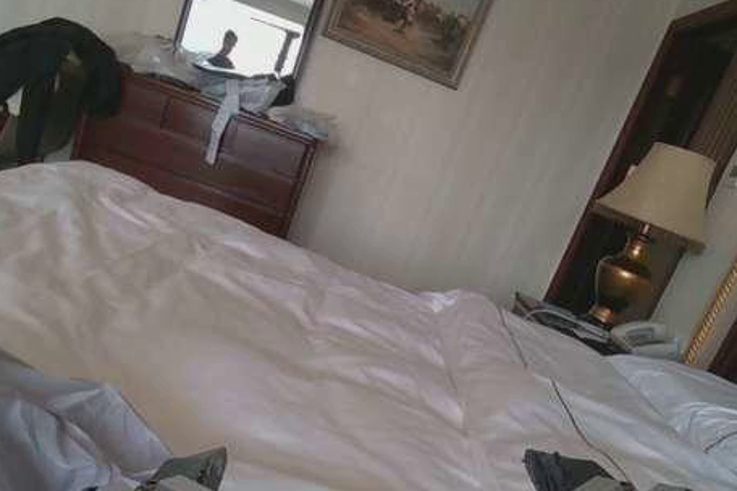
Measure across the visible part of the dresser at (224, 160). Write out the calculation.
True size ≈ 100.0 cm
Opposite edges: (113, 116), (299, 190)
Size in the image = √((299 − 113)² + (190 − 116)²) = 200 px
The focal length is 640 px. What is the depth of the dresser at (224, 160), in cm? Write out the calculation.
Depth = focal length × true size ÷ size in the image = 640 × 100.0 ÷ 200 = 320.0 cm
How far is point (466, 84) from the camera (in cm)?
354.4
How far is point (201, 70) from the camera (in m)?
3.171
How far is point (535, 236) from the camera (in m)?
3.773
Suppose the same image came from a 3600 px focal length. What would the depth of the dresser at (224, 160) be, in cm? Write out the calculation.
Depth = focal length × true size ÷ size in the image = 3600 × 100.0 ÷ 200 = 1800.0 cm
